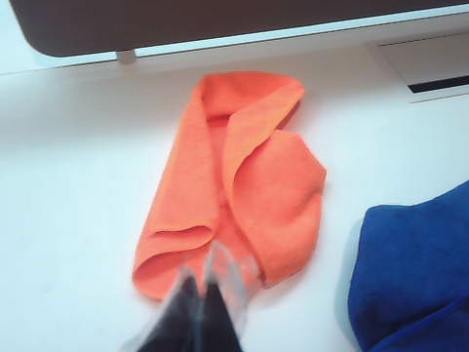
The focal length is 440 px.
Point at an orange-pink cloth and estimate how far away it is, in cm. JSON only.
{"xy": [234, 177], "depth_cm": 39.4}
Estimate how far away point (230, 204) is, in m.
0.358
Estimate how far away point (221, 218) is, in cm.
37.5
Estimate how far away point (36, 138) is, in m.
0.462
